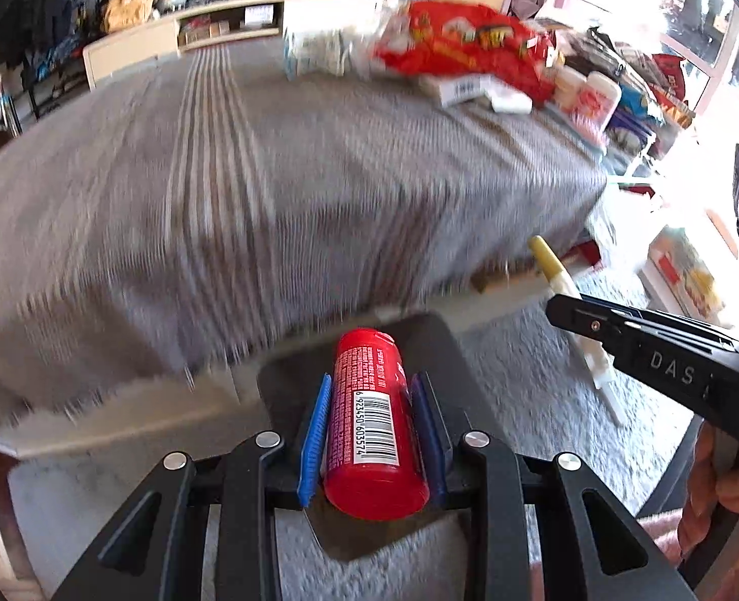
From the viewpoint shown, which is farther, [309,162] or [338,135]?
[338,135]

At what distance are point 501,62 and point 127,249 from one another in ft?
1.042

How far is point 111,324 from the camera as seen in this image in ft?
0.467

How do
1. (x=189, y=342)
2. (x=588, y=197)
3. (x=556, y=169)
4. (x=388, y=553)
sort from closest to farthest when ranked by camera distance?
(x=189, y=342)
(x=556, y=169)
(x=588, y=197)
(x=388, y=553)

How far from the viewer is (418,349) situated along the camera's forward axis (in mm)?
294

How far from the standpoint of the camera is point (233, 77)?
26.3cm

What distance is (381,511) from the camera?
82 millimetres

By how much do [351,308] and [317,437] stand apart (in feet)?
0.611

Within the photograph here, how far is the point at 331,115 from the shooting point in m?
0.214

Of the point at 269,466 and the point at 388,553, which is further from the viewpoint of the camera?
the point at 388,553

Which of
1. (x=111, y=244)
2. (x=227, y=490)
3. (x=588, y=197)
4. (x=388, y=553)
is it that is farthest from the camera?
(x=388, y=553)

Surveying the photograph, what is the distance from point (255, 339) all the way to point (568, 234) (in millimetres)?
369

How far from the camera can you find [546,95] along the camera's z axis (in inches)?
14.03

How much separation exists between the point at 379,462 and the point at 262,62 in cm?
44.1

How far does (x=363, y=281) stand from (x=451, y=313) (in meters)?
0.349

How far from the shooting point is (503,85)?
0.293m

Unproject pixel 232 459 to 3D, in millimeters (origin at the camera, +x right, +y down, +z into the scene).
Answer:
(-34, 39, 64)

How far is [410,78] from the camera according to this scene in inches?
11.13

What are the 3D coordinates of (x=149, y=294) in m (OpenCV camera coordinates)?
(-0.125, -0.004, 0.145)

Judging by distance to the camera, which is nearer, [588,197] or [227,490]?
[227,490]

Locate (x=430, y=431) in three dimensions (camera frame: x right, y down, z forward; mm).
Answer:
(17, 37, 81)

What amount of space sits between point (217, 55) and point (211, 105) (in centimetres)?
25.4

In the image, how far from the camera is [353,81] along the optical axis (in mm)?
270
